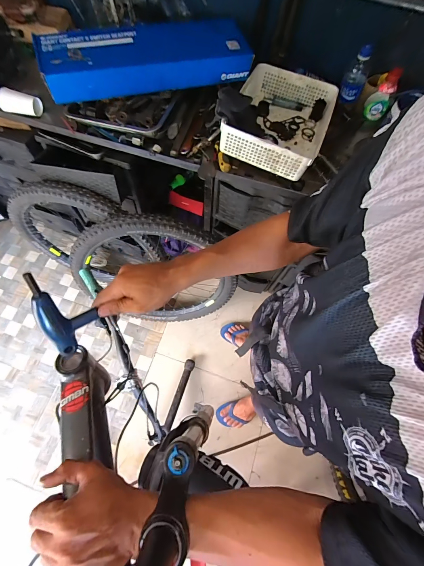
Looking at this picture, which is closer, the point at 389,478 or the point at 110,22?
the point at 389,478

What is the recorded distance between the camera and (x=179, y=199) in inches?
53.24

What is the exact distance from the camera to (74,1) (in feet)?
2.567

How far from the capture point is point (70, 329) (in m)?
0.379

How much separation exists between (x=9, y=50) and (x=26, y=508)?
172.6cm

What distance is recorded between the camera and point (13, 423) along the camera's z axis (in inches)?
49.21

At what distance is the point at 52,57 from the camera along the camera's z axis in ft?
1.859

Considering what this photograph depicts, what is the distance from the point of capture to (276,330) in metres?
0.468

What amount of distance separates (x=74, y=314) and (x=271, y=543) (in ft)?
4.529

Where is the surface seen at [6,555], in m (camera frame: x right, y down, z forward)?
(-0.834, 1.088, 1.117)

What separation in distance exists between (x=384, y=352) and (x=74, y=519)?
1.162 ft

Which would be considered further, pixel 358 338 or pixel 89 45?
pixel 89 45

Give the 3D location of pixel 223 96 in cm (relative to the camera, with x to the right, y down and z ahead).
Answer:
(2.6, -45.6, 62.9)

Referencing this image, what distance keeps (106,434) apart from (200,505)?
183mm

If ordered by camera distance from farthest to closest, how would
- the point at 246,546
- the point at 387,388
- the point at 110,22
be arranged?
the point at 110,22 > the point at 246,546 > the point at 387,388

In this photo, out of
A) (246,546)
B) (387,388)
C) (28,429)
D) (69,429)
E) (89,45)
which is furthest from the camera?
(28,429)

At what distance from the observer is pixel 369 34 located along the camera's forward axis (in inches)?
27.04

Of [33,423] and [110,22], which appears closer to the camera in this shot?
[110,22]

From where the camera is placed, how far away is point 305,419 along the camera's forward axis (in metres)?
0.367

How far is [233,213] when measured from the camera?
890mm

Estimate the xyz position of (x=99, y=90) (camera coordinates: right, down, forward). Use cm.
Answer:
(-27.2, -46.2, 60.5)

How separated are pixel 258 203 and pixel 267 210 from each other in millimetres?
38

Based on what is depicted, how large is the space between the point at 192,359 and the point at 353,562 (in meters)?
1.165
